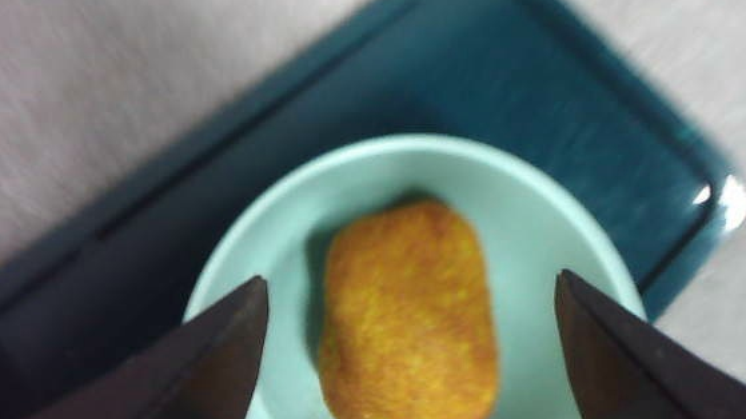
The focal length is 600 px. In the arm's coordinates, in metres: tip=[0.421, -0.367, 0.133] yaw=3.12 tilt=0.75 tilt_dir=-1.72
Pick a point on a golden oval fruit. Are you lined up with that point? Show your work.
Golden oval fruit: at (407, 326)
Where the gripper would land if lowered straight down: (398, 317)
Error right in the image ~ 0.003 m
Error up in the image ~ -0.002 m
Image right, in the arm's axes = (cos(yaw), sin(yaw)) = (cos(3.12), sin(3.12)) = (-1.000, 0.022)
Image up, in the arm's axes = (-sin(yaw), cos(yaw)) = (-0.022, -1.000)
Move = error right * image right + error up * image up = 0.003 * (-1.000, 0.022) + (-0.002) * (-0.022, -1.000) = (-0.003, 0.002) m
Target = tip + move = (0.421, -0.367) + (-0.003, 0.002) = (0.418, -0.365) m
Distance to move = sqrt((-0.003)**2 + 0.002**2) = 0.004 m
Lined up (within 0.02 m)? 0.004 < 0.02, so yes
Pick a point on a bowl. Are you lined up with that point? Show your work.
Bowl: at (538, 211)
Where the gripper would land if lowered straight down: (398, 317)
Error right in the image ~ 0.043 m
Error up in the image ~ 0.032 m
Image right, in the arm's axes = (cos(yaw), sin(yaw)) = (cos(3.12), sin(3.12)) = (-1.000, 0.022)
Image up, in the arm's axes = (-sin(yaw), cos(yaw)) = (-0.022, -1.000)
Move = error right * image right + error up * image up = 0.043 * (-1.000, 0.022) + 0.032 * (-0.022, -1.000) = (-0.044, -0.031) m
Target = tip + move = (0.421, -0.367) + (-0.044, -0.031) = (0.377, -0.398) m
Distance to move = sqrt((-0.044)**2 + (-0.031)**2) = 0.054 m
Lined up (within 0.02 m)? 0.054 >= 0.02, so no
